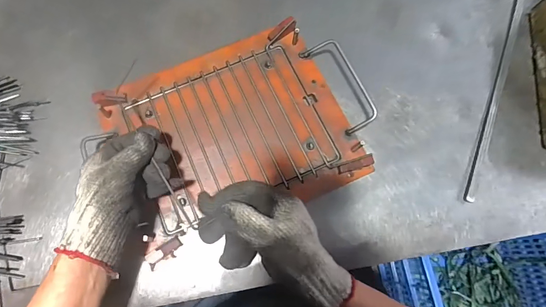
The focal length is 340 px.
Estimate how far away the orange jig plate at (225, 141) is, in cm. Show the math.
Edge pixels: (105, 130), (336, 41)
Real size ≈ 33.4 cm
Size in the image = √((336 - 105)² + (130 - 41)²) = 248 px
Depth = focal length × real size / size in the image = 340 × 33.4 / 248 = 45.8 cm
